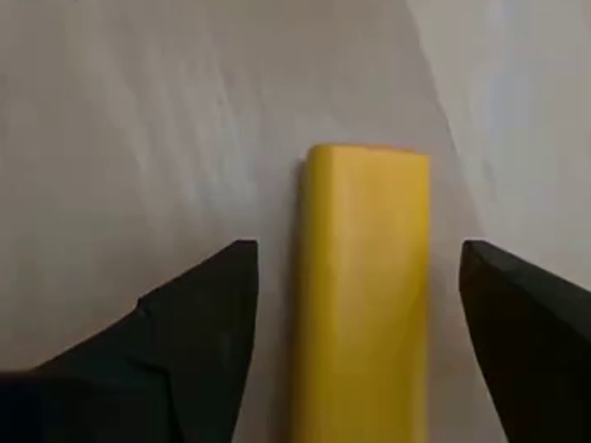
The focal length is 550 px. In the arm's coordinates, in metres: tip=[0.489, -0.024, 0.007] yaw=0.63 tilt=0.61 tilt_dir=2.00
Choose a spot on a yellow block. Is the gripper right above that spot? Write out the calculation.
Yellow block: pixel (361, 355)
Spot straight below the gripper: (367, 258)
Offset right in the image ~ -0.003 m
Offset up in the image ~ -0.018 m
Image right, in the arm's axes = (cos(yaw), sin(yaw)) = (cos(0.63), sin(0.63)) = (0.808, 0.589)
Image up, in the arm's axes = (-sin(yaw), cos(yaw)) = (-0.589, 0.808)
Move = offset right * image right + offset up * image up = -0.003 * (0.808, 0.589) + (-0.018) * (-0.589, 0.808) = (0.008, -0.016) m
Target = tip + move = (0.489, -0.024) + (0.008, -0.016) = (0.497, -0.040) m
Length of the move = sqrt(0.008**2 + (-0.016)**2) = 0.018 m
Lined up (within 0.02 m)? 0.018 < 0.02, so yes
